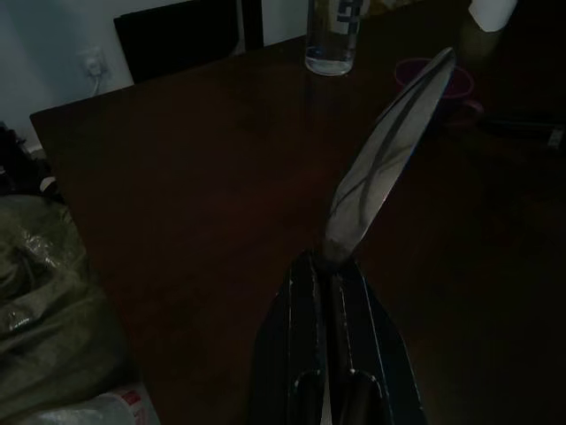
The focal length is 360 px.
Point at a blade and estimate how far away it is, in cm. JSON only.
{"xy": [360, 195], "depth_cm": 7.9}
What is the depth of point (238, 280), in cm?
30.0
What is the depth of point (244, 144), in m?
0.424
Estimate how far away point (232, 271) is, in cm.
30.6
